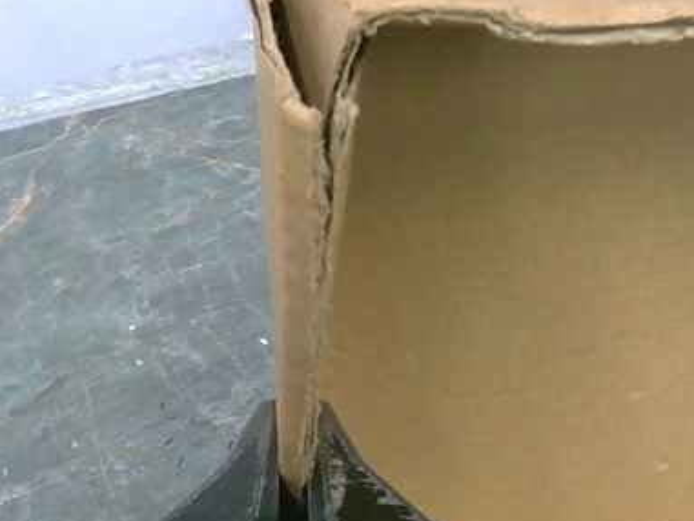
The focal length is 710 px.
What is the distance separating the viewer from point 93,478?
0.36 meters

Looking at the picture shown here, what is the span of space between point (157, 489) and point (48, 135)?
282 millimetres

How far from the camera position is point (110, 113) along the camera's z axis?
51.8cm

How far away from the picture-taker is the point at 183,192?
0.47m

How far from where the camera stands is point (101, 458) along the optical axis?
36.6 centimetres

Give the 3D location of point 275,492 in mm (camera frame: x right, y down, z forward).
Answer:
(-10, 33, 97)

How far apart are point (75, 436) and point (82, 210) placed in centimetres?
16.1

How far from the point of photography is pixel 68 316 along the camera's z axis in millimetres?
418

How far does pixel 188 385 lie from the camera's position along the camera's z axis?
0.39m

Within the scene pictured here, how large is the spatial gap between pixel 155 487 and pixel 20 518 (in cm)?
7.2

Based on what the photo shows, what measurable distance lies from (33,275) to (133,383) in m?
0.11

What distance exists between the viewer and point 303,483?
0.326 feet

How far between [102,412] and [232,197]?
0.16 metres

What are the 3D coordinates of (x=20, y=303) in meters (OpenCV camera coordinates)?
(-0.200, 0.026, 0.423)

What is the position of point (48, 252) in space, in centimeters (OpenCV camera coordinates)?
(-19.1, -0.5, 44.6)

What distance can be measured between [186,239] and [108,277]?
54 mm

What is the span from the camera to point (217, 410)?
1.251ft

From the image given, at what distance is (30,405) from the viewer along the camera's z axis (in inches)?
15.12
